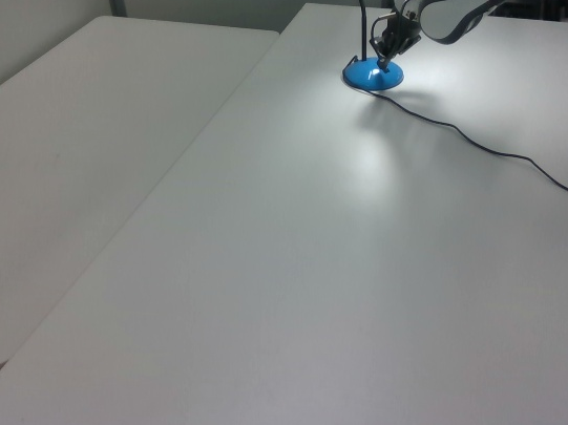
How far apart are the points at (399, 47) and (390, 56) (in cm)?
3.9
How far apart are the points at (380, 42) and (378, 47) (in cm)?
1.3
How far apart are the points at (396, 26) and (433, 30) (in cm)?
18.3
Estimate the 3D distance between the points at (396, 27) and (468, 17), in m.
0.24
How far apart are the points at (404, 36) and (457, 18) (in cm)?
22.3
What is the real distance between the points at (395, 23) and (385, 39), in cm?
4.5
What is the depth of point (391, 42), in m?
1.37
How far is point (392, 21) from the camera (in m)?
1.33
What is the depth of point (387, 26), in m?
1.34
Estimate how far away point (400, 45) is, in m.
1.39
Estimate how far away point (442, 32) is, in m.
1.14
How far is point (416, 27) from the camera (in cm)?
131.6
